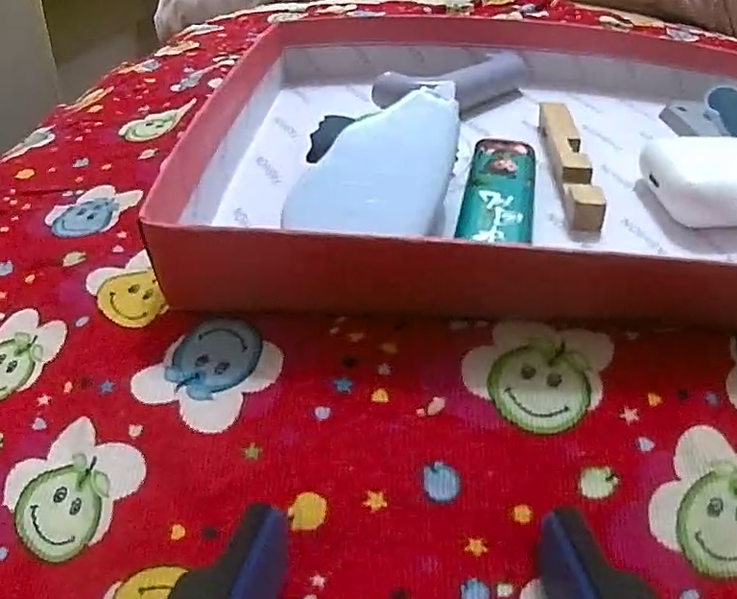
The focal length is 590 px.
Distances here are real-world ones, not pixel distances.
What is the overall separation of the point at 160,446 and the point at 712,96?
0.783 ft

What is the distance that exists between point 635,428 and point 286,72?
9.19 inches

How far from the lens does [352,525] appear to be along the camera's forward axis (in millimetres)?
120

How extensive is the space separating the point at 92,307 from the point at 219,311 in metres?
0.045

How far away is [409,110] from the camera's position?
18.1 centimetres

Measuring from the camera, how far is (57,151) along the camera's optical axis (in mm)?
265

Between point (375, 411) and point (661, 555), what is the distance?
0.248 feet

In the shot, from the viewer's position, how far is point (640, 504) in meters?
0.117

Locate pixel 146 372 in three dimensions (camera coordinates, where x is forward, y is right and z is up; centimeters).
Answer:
(15.5, -6.2, -1.9)

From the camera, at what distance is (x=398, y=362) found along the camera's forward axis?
152mm

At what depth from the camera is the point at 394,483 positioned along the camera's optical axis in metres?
0.127

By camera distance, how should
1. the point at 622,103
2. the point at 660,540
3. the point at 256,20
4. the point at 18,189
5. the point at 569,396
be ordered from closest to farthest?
1. the point at 660,540
2. the point at 569,396
3. the point at 18,189
4. the point at 622,103
5. the point at 256,20

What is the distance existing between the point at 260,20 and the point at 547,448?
0.515 m

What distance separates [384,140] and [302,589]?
4.97 inches

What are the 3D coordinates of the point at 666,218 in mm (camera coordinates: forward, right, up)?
(189, 105, 31)

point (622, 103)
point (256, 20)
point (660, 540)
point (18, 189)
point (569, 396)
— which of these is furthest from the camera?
point (256, 20)

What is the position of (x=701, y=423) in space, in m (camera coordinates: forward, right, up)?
(0.130, 0.085, -0.030)

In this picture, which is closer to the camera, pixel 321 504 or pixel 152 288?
pixel 321 504

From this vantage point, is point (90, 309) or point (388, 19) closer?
point (90, 309)

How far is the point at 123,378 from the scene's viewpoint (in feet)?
0.504

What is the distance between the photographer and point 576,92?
266 millimetres

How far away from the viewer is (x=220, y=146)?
0.210 metres

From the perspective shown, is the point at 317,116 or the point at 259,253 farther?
the point at 317,116
